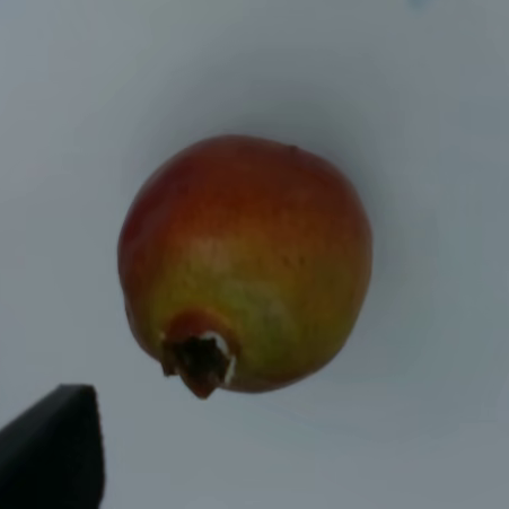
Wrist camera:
How broad is the pomegranate? -> 74mm
Distance of the pomegranate from the lens? -> 178mm
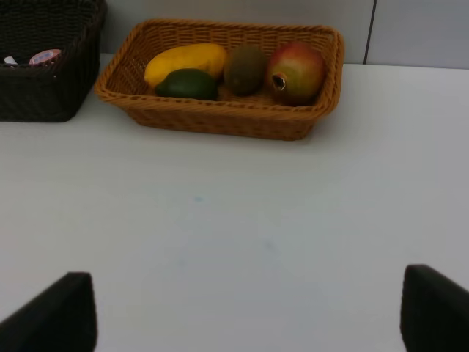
Distance of the orange basket from the lens? -> 539mm
